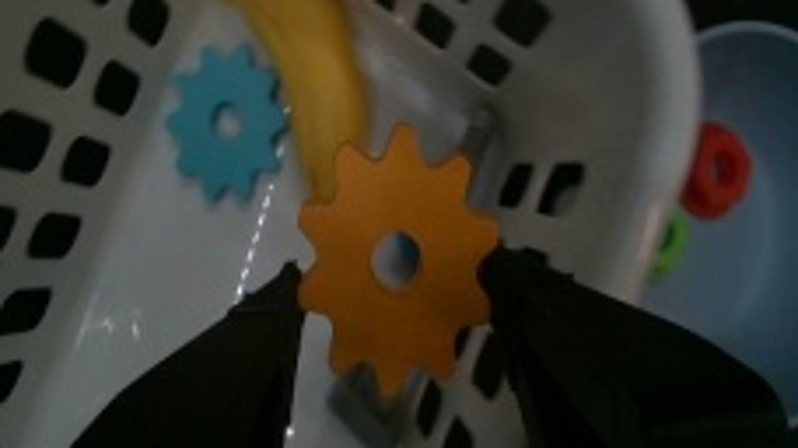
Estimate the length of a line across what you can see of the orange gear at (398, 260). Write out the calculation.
True span ≈ 3.9 cm
Edges: (318, 257), (479, 264)
Span in pixels = √((479 − 318)² + (264 − 257)²) = 161 px
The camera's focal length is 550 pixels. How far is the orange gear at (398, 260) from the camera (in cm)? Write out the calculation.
Distance from the camera = focal length × true span ÷ span in pixels = 550 × 3.9 ÷ 161 = 13.3 cm
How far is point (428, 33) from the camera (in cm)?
23.1
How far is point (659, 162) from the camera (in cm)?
14.1
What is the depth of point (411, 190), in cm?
13.3
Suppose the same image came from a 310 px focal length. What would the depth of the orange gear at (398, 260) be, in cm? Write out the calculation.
Distance from the camera = focal length × true span ÷ span in pixels = 310 × 3.9 ÷ 161 = 7.5 cm
